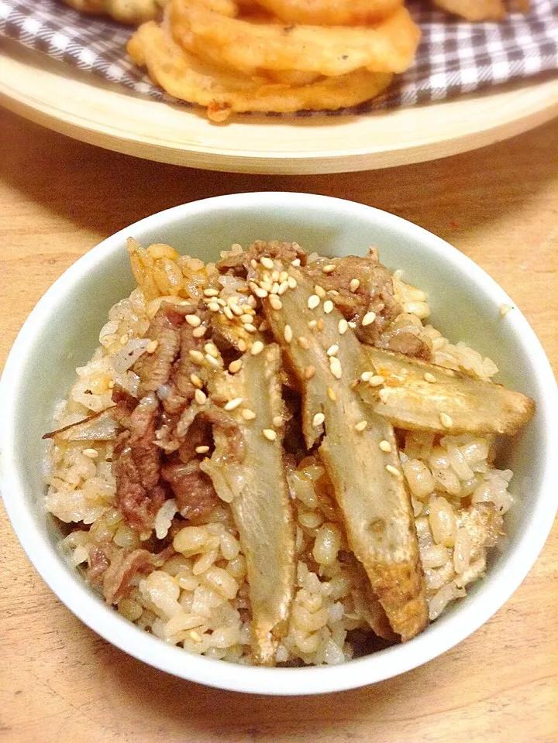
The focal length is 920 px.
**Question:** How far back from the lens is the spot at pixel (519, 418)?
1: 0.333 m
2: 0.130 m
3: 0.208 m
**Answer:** 3

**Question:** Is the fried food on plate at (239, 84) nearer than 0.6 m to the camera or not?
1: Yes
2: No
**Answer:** 1

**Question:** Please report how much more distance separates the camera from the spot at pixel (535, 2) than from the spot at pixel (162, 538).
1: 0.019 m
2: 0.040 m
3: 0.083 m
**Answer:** 3

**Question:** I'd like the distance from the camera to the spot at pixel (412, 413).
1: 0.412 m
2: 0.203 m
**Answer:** 2

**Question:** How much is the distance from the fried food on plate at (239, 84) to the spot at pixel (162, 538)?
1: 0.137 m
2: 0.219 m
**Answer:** 1

